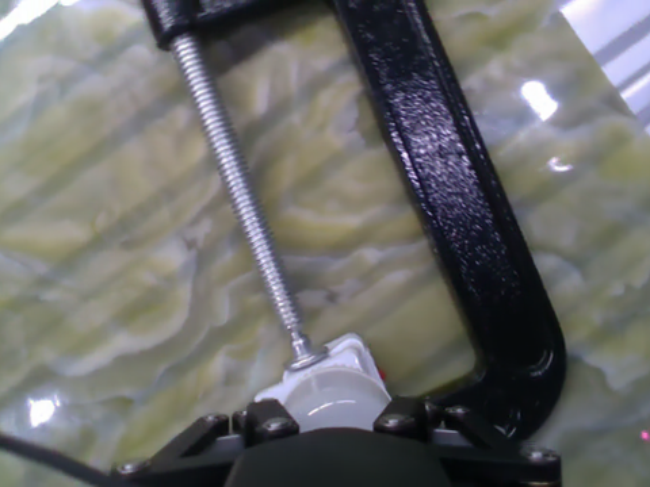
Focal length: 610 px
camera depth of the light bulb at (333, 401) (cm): 21.1
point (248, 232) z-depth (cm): 31.0
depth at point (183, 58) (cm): 31.1
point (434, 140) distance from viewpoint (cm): 31.2
